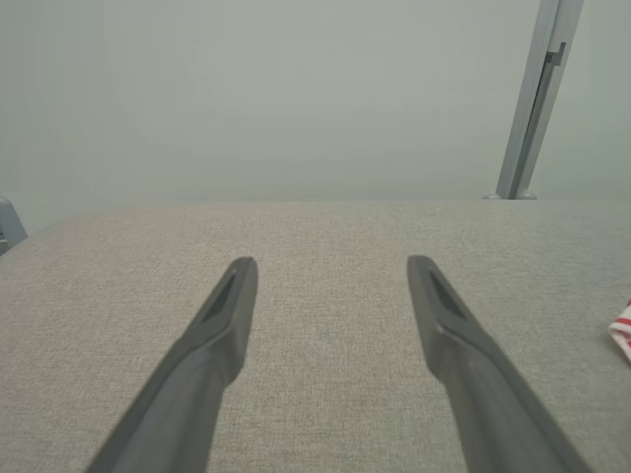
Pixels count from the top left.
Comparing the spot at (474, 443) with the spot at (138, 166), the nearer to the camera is the spot at (474, 443).
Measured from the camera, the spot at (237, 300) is 3.4 in away.
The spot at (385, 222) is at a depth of 14.6 in.
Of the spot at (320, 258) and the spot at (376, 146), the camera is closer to the spot at (320, 258).
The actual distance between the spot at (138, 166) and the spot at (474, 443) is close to 30.3 in.
